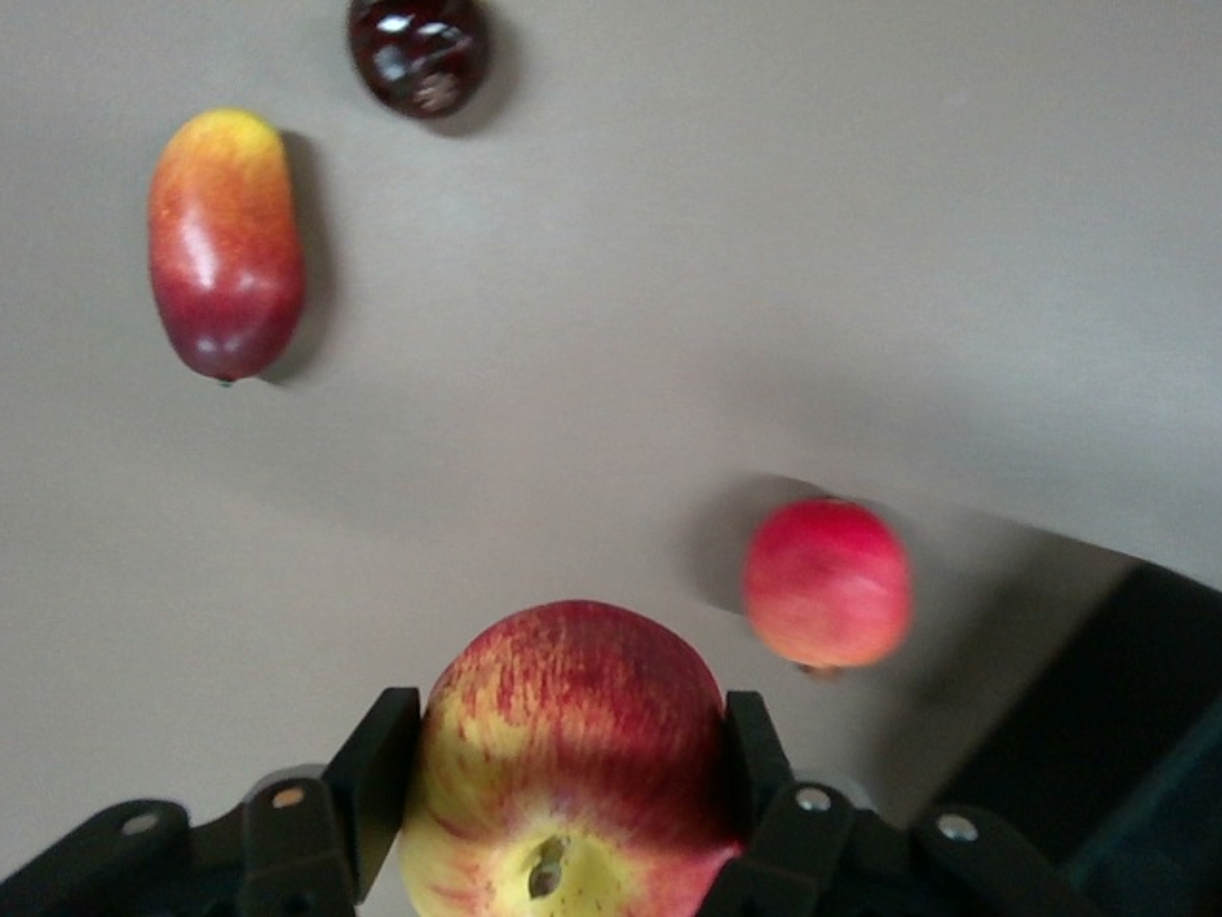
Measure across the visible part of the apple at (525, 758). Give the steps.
Real span ~ 5.7 cm
Opposite edges: (417, 758), (722, 758)
Apparent span = 722 - 417 = 305 px
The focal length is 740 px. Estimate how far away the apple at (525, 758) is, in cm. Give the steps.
Distance = focal length * real span / apparent span = 740 * 5.7 / 305 = 13.8 cm
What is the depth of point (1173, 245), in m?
0.34
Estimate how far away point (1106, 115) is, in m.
0.33
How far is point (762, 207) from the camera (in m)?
0.35
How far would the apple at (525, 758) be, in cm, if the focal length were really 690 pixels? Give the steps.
Distance = focal length * real span / apparent span = 690 * 5.7 / 305 = 12.9 cm
